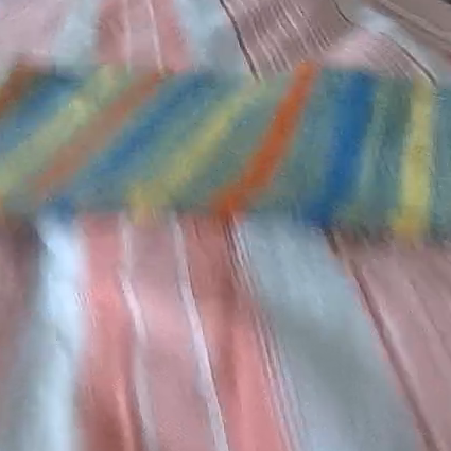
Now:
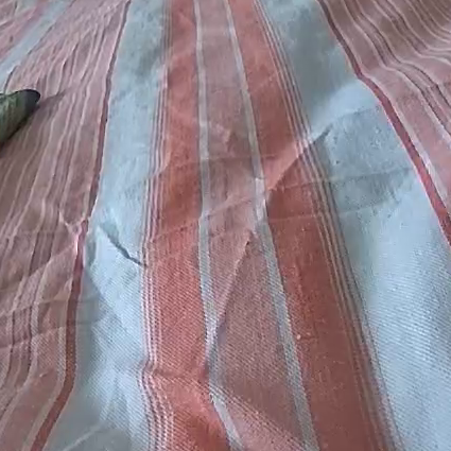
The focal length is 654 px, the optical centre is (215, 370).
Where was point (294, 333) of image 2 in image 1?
[197, 279]
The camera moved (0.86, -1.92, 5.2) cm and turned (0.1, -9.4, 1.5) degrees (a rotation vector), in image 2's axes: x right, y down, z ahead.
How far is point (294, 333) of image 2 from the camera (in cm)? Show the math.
Match in image 1: (197, 279)
Lens distortion: small
Without the rotation = (197, 279) rotated by (-0.1, 9.4, -1.5) degrees = (302, 278)
Shift in y = 278 - 333 = -55 px
Pixels from centre = 278 - 370 = -92 px
Depth = (focal length × move down - pixels from centre × move ahead) / shift = (654 × (-1.92) - (-92) × 5.2) / (-55) = (-1255.68 - (-478.4)) / (-55) = -777.28 / (-55) = 14.1 cm
